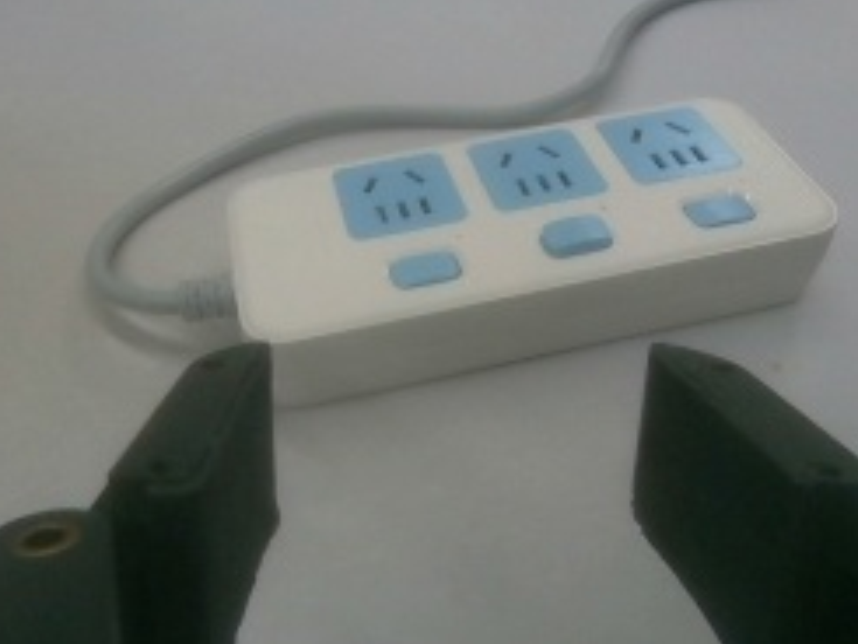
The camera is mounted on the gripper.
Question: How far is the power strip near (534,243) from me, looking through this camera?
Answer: About 20.5 centimeters.

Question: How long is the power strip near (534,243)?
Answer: About 16.4 centimeters.

